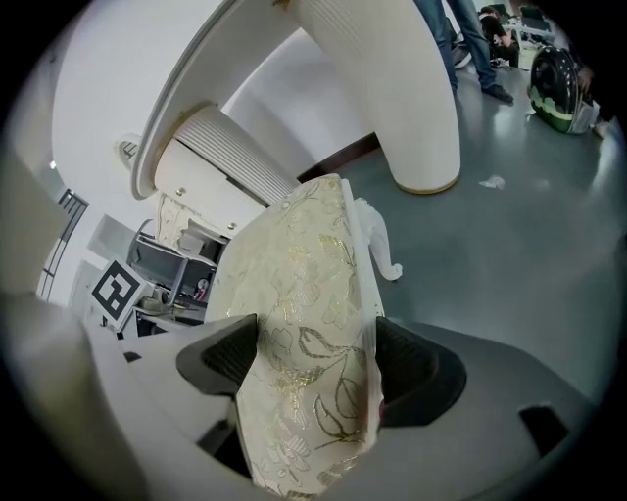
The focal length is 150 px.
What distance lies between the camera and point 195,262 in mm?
1390

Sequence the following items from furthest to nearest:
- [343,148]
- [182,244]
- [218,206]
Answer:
[182,244] > [343,148] > [218,206]

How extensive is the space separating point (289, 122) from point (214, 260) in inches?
65.99

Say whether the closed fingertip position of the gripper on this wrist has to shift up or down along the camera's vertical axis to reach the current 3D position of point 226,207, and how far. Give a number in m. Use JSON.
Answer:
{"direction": "up", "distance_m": 0.197}

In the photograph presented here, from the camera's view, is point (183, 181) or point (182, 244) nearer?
point (183, 181)

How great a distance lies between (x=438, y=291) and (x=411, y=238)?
190mm

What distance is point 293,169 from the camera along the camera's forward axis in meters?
0.939

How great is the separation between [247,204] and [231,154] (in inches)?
7.22

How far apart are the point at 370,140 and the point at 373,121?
0.431 m

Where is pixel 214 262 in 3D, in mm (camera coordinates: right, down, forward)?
(-1227, 171, 1595)

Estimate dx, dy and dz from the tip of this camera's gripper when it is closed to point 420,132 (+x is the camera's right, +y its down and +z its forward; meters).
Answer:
(0.295, -0.370, 0.183)

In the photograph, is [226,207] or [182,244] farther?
[182,244]

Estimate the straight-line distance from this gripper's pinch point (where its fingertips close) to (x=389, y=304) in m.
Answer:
0.400

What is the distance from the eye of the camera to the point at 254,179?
47.6 centimetres

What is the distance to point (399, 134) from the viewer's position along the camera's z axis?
0.331 meters

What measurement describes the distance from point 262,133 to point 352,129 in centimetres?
52.1

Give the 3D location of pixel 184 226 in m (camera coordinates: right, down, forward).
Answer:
(-0.883, -0.151, 0.808)

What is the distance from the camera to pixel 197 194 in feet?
1.312

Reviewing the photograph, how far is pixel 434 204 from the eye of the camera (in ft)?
1.407

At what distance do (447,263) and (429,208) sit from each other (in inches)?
8.14

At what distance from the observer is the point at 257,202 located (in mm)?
499

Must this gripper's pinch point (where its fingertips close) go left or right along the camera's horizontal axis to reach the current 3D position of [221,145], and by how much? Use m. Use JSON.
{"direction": "left", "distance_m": 0.294}

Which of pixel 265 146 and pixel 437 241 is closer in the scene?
pixel 437 241

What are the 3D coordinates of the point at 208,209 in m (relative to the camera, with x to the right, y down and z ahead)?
(-0.390, -0.142, 0.463)

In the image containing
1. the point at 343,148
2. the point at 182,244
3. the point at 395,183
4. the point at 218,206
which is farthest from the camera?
the point at 182,244

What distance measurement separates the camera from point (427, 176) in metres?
0.400

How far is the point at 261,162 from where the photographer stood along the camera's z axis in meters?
0.486
